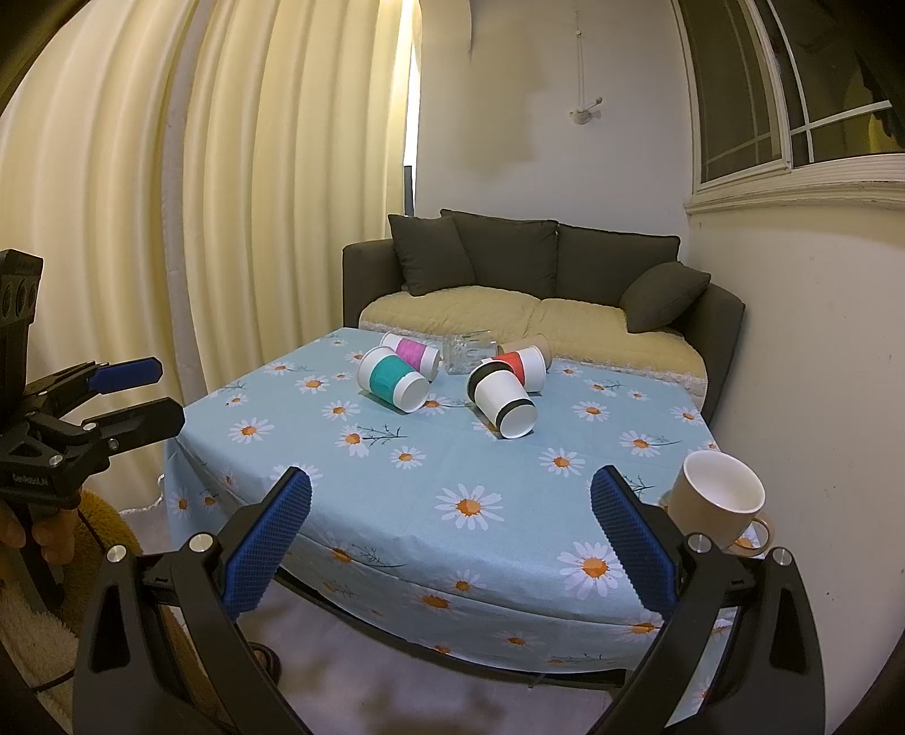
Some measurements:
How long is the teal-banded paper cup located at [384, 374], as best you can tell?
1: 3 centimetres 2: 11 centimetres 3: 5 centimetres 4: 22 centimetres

2

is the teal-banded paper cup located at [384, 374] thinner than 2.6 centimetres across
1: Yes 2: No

2

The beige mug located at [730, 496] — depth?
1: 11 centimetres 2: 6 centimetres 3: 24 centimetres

3

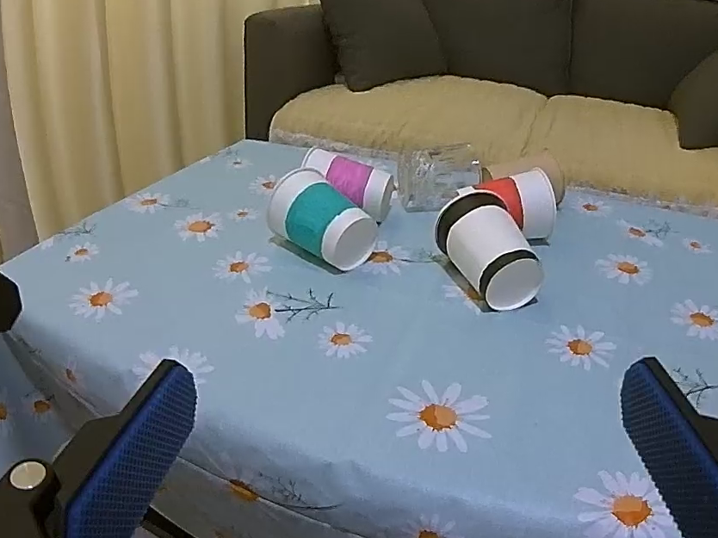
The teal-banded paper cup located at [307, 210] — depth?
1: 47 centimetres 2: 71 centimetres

1

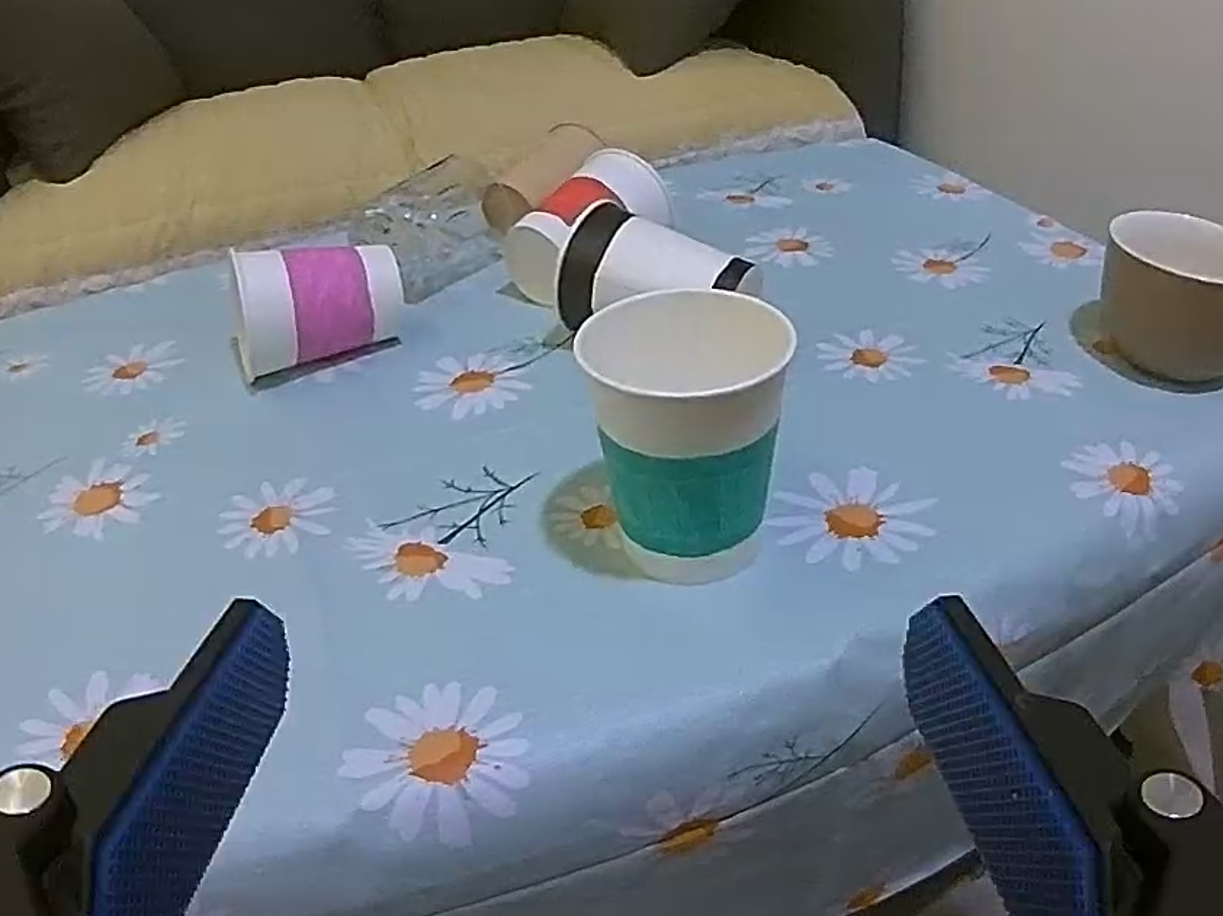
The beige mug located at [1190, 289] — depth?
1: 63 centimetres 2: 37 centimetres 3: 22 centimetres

2

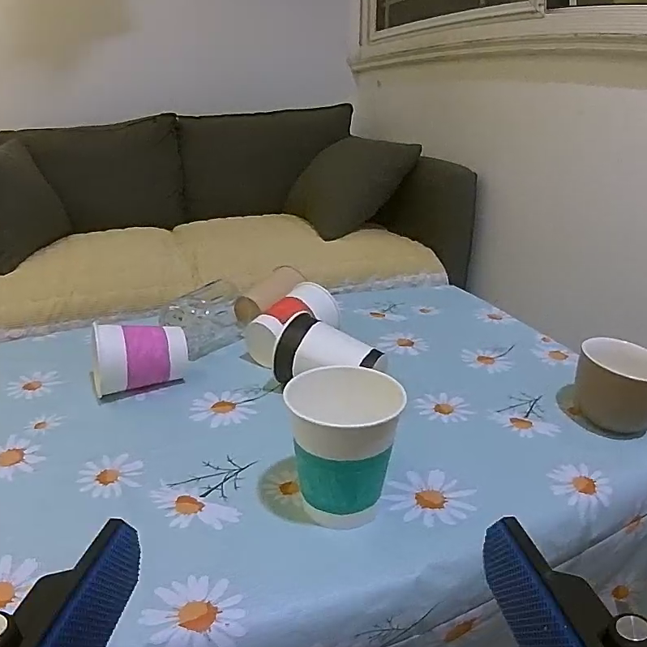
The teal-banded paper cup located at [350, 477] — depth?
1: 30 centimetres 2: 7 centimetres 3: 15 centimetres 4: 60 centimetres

1

